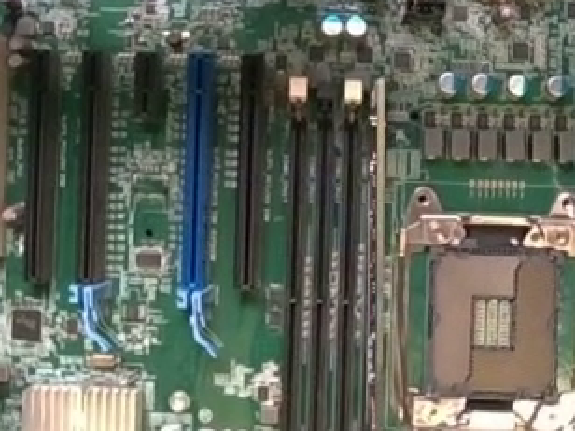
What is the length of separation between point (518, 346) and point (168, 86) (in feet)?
0.560

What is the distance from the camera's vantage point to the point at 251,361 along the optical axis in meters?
0.293

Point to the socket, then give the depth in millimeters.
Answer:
(491,321), 286 millimeters

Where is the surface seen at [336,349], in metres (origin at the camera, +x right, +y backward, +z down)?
(0.020, -0.289, 0.052)

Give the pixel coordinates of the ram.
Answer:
[378,232]

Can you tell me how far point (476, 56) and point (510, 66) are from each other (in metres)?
0.014

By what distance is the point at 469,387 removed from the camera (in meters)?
0.286

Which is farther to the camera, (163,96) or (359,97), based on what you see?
(163,96)

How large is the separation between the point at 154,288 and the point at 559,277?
6.26 inches

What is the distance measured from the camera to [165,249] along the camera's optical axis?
0.294m

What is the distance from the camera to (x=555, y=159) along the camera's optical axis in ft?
0.922

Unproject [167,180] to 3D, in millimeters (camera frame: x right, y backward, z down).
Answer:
(-47, -293, -14)

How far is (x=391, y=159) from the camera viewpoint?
287 millimetres

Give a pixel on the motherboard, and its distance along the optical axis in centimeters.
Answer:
(154, 342), 29.5 centimeters

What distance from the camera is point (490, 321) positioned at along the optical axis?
286 mm

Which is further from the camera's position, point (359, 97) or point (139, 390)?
point (139, 390)

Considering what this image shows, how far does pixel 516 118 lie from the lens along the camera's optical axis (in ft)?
0.927

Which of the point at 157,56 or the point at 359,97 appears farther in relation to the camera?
the point at 157,56

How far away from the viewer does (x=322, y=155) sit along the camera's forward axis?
0.940ft

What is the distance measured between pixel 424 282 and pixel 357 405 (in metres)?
0.055
